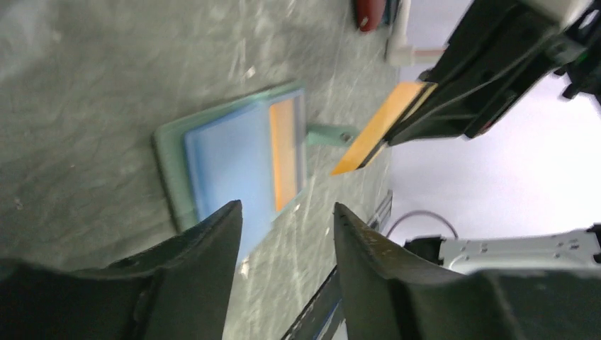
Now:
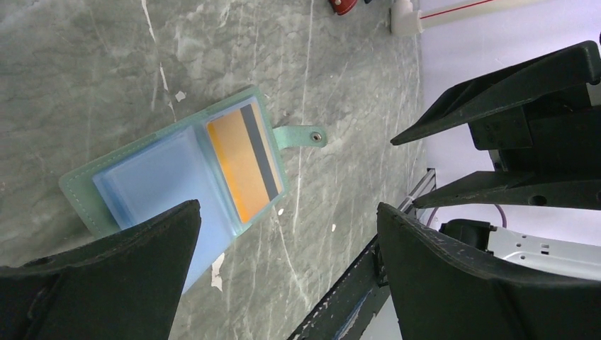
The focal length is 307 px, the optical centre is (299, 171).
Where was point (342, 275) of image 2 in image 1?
[326, 279]
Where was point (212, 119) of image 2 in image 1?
[274, 102]
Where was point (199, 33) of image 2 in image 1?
[273, 16]
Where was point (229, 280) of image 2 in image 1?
[253, 269]
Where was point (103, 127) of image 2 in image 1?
[192, 85]
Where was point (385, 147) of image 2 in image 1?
[367, 163]
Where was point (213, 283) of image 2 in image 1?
[242, 270]
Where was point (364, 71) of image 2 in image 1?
[366, 89]
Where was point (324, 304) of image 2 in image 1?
[310, 306]
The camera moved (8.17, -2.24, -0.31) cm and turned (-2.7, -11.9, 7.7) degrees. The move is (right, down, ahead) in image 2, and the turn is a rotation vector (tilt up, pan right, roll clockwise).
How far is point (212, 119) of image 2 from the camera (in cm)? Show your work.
In image 1: (274, 102)
Lens distortion: small
With the camera's turn undone = (274, 102) rotated by (2.7, 11.9, -7.7) degrees = (328, 86)
Disparity in x = 328 - 212 = 116 px
Pixels from centre = 328 - 299 = 29 px
Depth = (focal length · move right - pixels from centre · move ahead) / disparity = (307 · 8.17 - 29 · (-0.31)) / 116 = (2508.19 - (-8.99)) / 116 = 2517.18 / 116 = 21.7 cm
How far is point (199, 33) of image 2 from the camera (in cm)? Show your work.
In image 1: (273, 16)
Lens distortion: small
With the camera's turn undone = (273, 16) rotated by (2.7, 11.9, -7.7) degrees = (315, -1)
Disparity in x = 315 - 199 = 116 px
Pixels from centre = 315 - 299 = 16 px
Depth = (focal length · move right - pixels from centre · move ahead) / disparity = (307 · 8.17 - 16 · (-0.31)) / 116 = (2508.19 - (-4.96)) / 116 = 2513.15 / 116 = 21.7 cm
